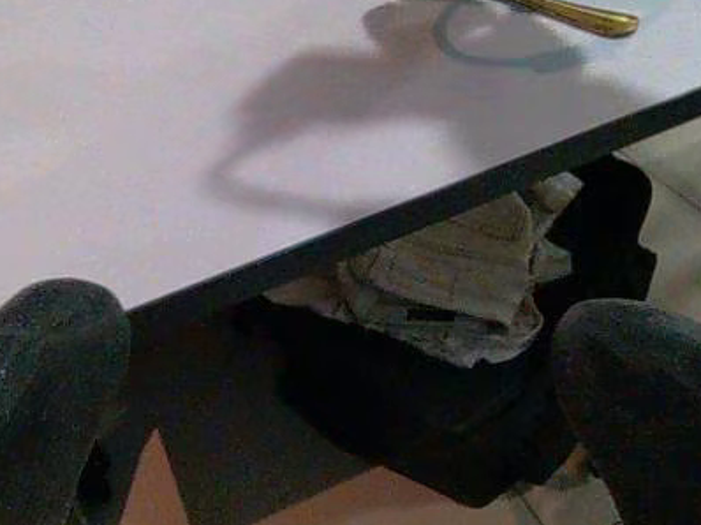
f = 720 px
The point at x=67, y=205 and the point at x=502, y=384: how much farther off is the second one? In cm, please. ~57.8 centimetres
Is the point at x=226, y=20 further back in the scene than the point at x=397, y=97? yes
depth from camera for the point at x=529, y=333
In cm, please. ~84.6 centimetres
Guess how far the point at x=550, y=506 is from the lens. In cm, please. ~87.7 centimetres
